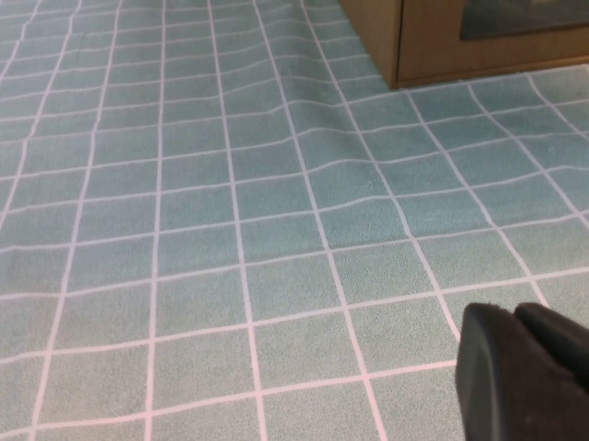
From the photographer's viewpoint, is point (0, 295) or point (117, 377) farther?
point (0, 295)

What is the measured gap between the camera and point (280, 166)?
0.367 meters

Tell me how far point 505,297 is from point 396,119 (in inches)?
6.75

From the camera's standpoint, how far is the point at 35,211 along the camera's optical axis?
35.0cm

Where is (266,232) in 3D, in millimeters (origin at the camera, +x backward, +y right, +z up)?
(-320, -17, -4)

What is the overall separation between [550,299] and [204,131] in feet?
0.832

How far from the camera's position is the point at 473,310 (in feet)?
0.370

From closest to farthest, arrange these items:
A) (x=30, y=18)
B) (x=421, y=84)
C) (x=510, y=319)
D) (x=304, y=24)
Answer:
(x=510, y=319), (x=421, y=84), (x=304, y=24), (x=30, y=18)

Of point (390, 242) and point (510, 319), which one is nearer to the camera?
point (510, 319)

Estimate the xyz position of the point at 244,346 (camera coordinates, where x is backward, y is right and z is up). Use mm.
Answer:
(-262, -24, -57)

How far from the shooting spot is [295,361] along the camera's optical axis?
0.834 ft

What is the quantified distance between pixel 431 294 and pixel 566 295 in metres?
0.063

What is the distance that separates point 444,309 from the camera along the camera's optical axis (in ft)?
0.886

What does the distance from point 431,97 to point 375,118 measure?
49 mm

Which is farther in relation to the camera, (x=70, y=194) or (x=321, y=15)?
(x=321, y=15)

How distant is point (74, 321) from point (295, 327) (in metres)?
0.111

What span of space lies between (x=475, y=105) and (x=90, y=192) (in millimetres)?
273

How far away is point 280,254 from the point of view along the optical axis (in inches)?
12.03

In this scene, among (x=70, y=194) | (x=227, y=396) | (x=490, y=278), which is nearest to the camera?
(x=227, y=396)

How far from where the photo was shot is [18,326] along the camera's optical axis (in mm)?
281

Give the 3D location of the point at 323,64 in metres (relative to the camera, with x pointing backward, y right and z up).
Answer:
(-0.473, 0.023, 0.136)

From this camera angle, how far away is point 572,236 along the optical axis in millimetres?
300

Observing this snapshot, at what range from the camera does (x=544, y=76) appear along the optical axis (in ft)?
1.412
